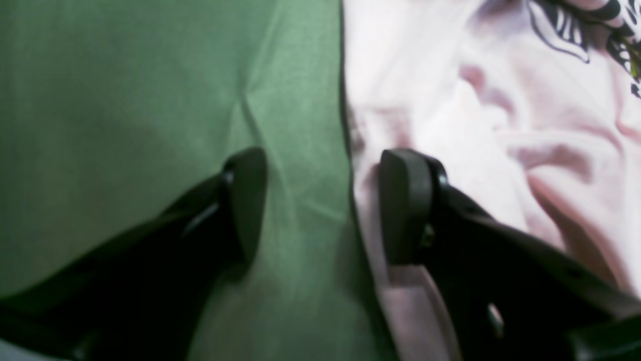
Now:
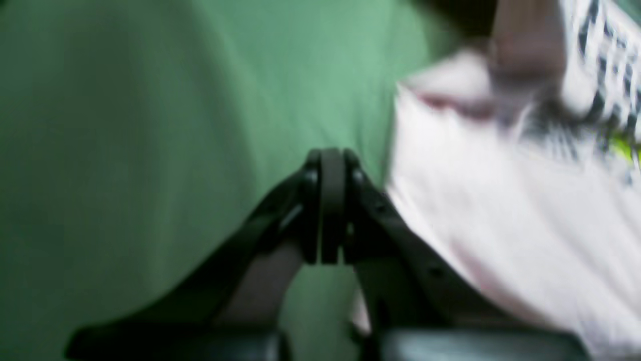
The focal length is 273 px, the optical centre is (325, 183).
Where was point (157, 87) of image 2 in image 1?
out of view
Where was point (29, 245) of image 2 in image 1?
out of view
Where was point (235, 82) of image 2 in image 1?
out of view
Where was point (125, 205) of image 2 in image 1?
out of view
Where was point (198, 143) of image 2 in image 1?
out of view
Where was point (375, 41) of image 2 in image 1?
out of view
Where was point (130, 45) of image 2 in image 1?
out of view
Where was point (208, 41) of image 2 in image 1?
out of view
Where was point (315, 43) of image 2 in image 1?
out of view
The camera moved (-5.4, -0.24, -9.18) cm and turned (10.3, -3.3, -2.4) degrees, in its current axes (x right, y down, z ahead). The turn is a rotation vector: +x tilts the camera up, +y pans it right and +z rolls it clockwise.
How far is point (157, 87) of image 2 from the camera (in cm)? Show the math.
Match in image 1: out of view, so can't triangulate
Depth ≈ 20.5 cm
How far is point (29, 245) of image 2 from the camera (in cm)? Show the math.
Match in image 1: out of view, so can't triangulate
Depth ≈ 16.2 cm
